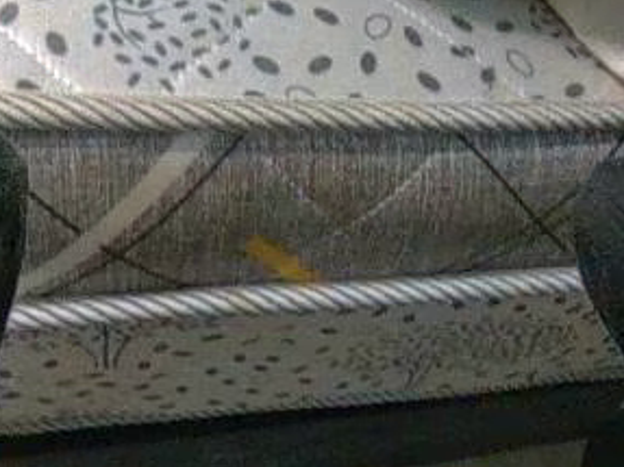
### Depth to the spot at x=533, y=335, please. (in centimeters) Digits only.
39.3

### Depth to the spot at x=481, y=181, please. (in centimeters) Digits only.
29.1

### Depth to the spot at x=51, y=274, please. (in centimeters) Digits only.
26.8

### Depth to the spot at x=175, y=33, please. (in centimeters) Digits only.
26.4

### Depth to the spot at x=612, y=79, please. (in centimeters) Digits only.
30.7

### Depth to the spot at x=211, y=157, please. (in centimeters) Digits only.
25.7

